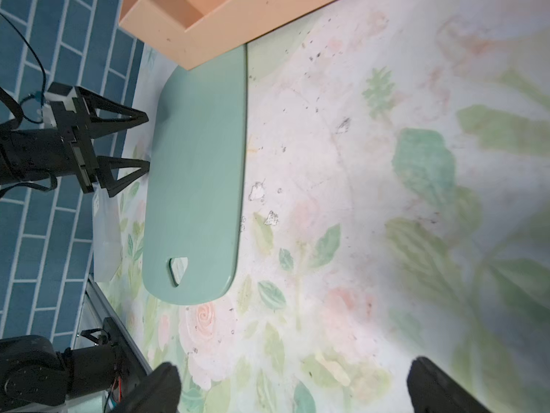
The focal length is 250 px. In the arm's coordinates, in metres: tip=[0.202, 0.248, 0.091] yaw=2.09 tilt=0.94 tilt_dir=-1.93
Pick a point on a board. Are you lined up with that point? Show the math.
Board: pixel (198, 171)
Going straight down, the gripper lands at: (371, 334)
Offset right in the image ≈ -0.209 m
Offset up in the image ≈ 0.155 m
Image right, in the arm's axes = (cos(yaw), sin(yaw)) = (cos(2.09), sin(2.09)) = (-0.496, 0.868)
Image up, in the arm's axes = (-sin(yaw), cos(yaw)) = (-0.868, -0.496)
Move = offset right · image right + offset up · image up = -0.209 · (-0.496, 0.868) + 0.155 · (-0.868, -0.496) = (-0.031, -0.258) m
New position = tip + move = (0.202, 0.248) + (-0.031, -0.258) = (0.171, -0.010) m
Distance to move = √((-0.031)² + (-0.258)²) = 0.260 m
Lined up (within 0.02 m)? 0.260 ≥ 0.02, so no
